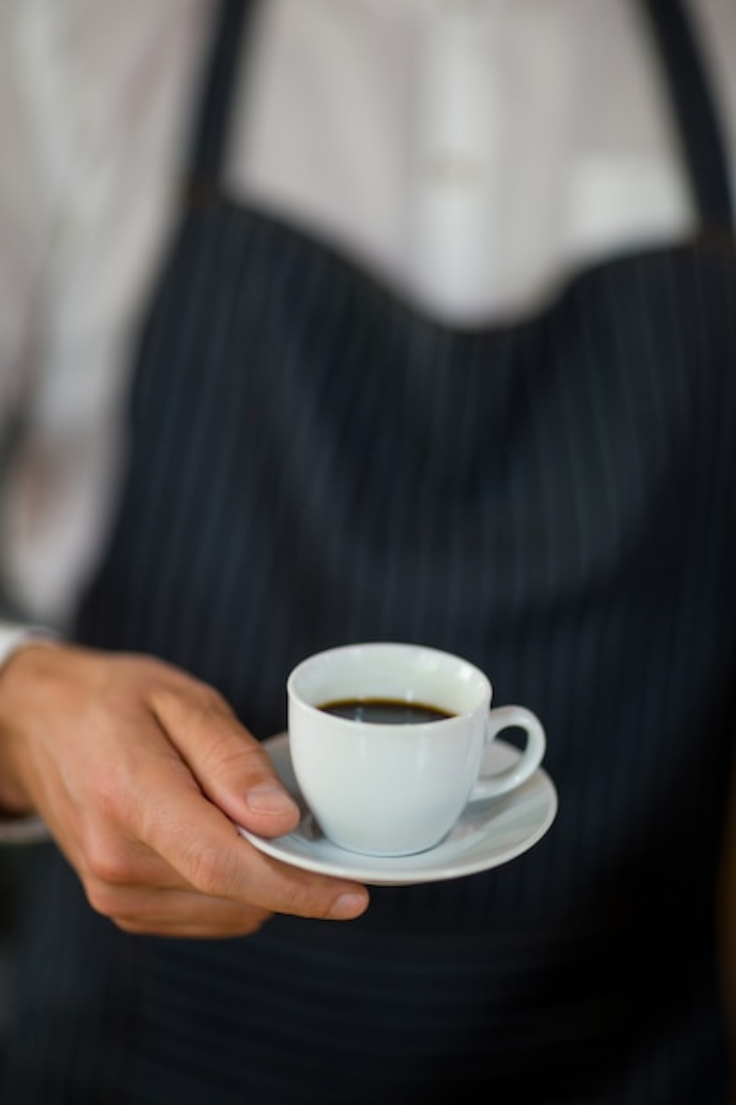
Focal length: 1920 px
- the white ceramic cup width across: 7.7cm.
- the cup handle width across: 2.2cm.
- the cup handle vs the white saucer bigger: The white saucer.
